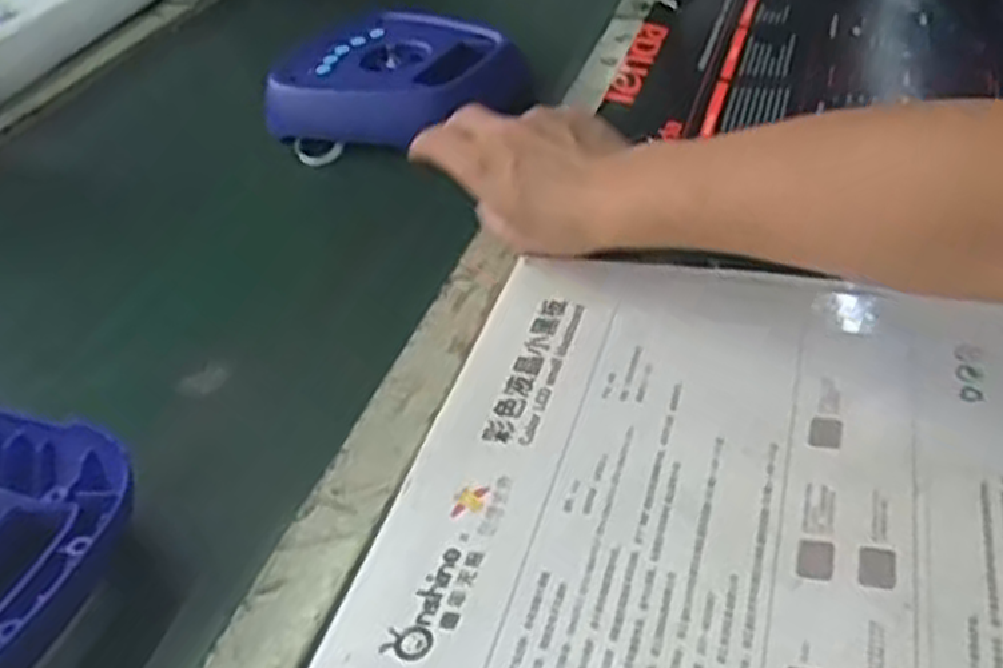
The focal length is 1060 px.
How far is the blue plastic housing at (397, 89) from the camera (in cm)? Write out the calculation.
Opposite edges: (268, 131), (517, 46)
Actual size ~ 20.2 cm
Size in pixels = sqrt((517 - 268)**2 + (131 - 46)**2) = 263 px
Distance = focal length * actual size / size in pixels = 1060 * 20.2 / 263 = 81.4 cm
